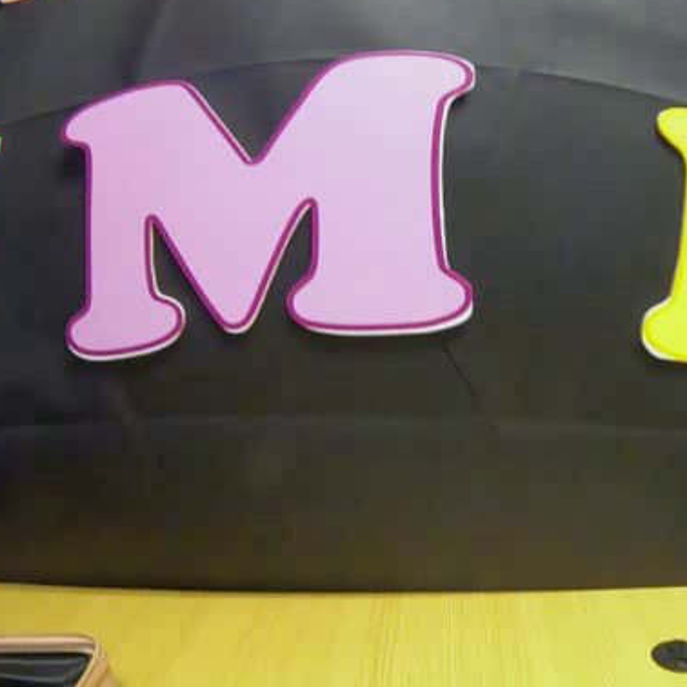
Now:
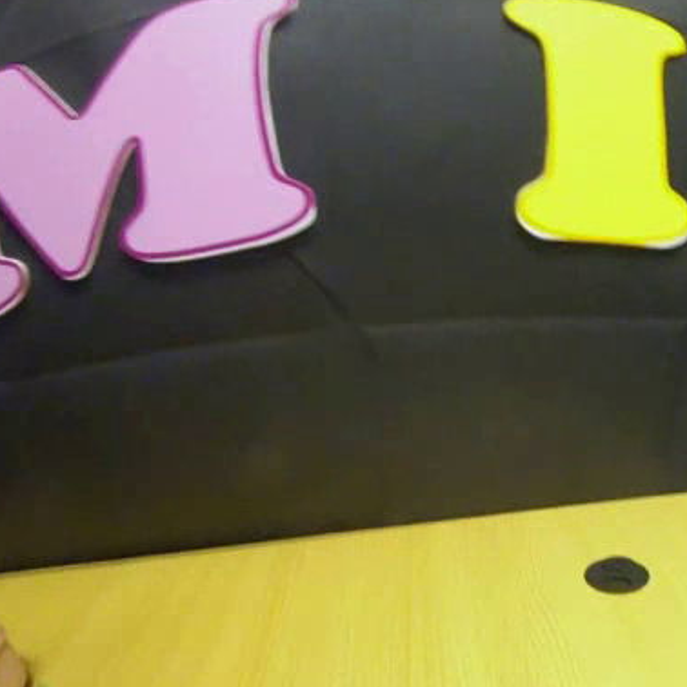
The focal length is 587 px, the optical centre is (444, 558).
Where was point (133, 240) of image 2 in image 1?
[299, 306]
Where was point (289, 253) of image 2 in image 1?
[442, 343]
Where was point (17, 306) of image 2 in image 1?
[169, 346]
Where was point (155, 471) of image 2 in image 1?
[272, 519]
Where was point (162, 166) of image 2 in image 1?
[335, 235]
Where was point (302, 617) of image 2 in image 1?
[404, 670]
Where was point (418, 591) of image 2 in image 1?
[509, 656]
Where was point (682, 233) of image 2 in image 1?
out of view
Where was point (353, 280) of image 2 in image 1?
[492, 375]
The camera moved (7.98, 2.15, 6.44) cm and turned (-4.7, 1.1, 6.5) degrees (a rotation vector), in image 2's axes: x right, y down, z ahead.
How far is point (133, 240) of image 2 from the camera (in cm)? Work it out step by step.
Match in image 1: (299, 306)
Lens distortion: too large to triangulate
Depth ≈ 33.8 cm
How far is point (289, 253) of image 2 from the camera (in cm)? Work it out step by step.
Match in image 1: (442, 343)
Lens distortion: too large to triangulate
Depth ≈ 37.8 cm
